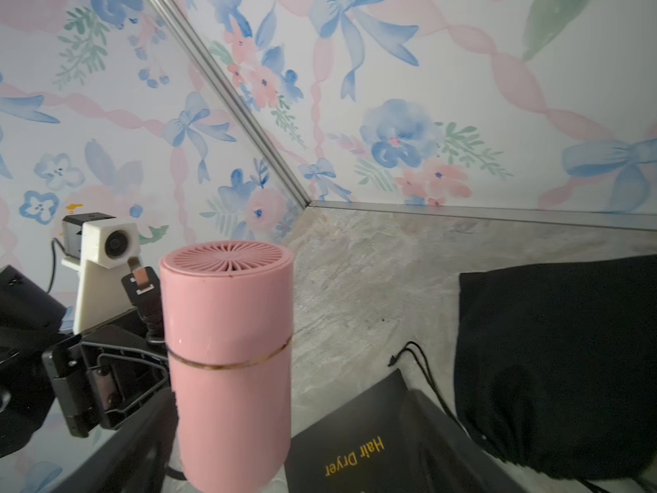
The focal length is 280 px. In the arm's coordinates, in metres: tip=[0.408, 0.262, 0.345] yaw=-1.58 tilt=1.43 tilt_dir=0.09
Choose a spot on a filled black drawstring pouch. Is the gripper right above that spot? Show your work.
Filled black drawstring pouch: at (568, 362)
Going straight down, the gripper lands: below the picture
Offset right in the picture ≈ 0.134 m
Offset up in the picture ≈ 0.097 m
Picture right, in the arm's axes = (cos(yaw), sin(yaw)) = (cos(-1.58), sin(-1.58)) = (-0.009, -1.000)
Picture up, in the arm's axes = (-sin(yaw), cos(yaw)) = (1.000, -0.009)
Move = offset right × picture right + offset up × picture up = 0.134 × (-0.009, -1.000) + 0.097 × (1.000, -0.009) = (0.096, -0.135) m
Goal = tip + move = (0.408, 0.262) + (0.096, -0.135) = (0.504, 0.127) m
Distance to move = √(0.096² + (-0.135)²) = 0.166 m
Lined up (within 0.02 m)? 0.166 ≥ 0.02, so no
